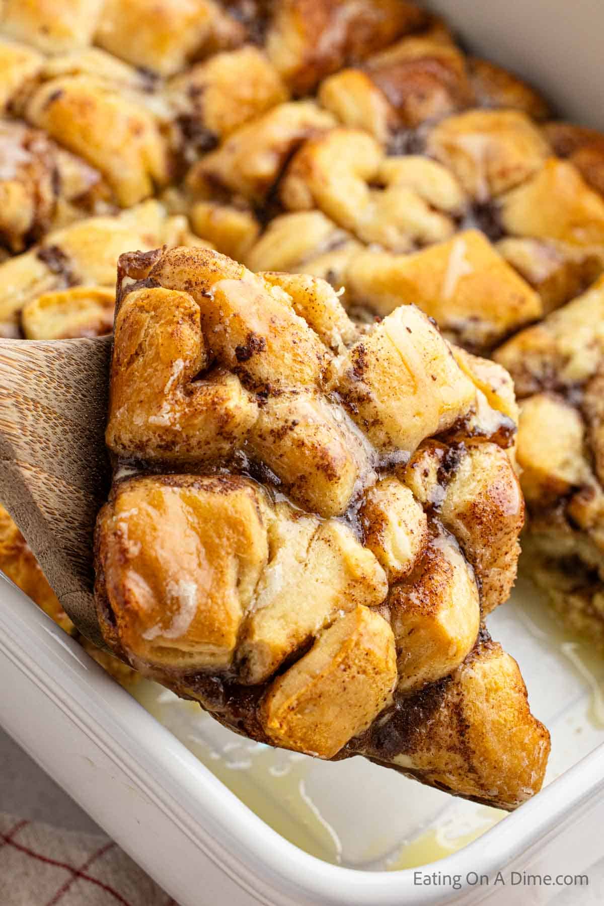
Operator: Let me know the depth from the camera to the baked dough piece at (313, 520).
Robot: 298 mm
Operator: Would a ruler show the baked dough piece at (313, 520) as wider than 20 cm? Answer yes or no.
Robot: no
